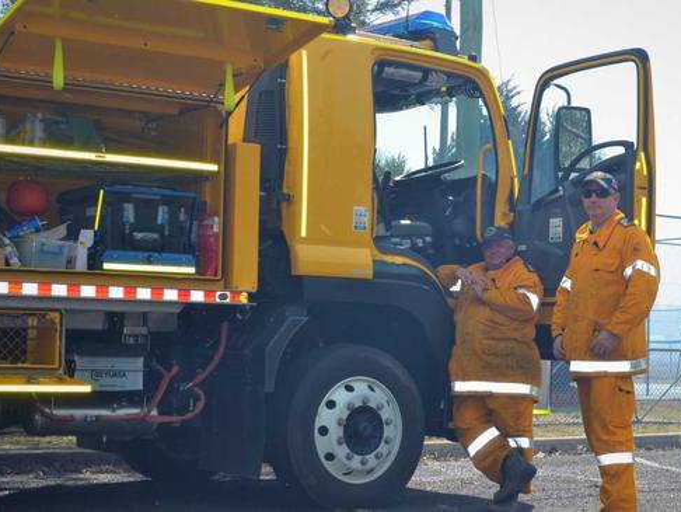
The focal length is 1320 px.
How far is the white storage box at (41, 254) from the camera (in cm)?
708.2
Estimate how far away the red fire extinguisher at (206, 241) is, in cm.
759.0
